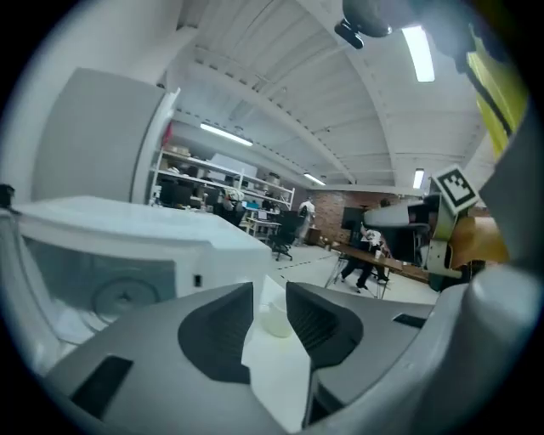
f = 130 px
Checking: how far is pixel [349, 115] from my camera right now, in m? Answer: 1.639m
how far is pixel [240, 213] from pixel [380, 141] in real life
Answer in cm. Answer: 306.0cm
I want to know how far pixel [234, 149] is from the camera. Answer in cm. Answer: 353.5cm
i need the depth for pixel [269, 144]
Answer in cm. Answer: 347.9cm
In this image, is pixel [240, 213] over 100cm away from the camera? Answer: yep
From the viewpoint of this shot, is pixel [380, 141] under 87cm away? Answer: nope
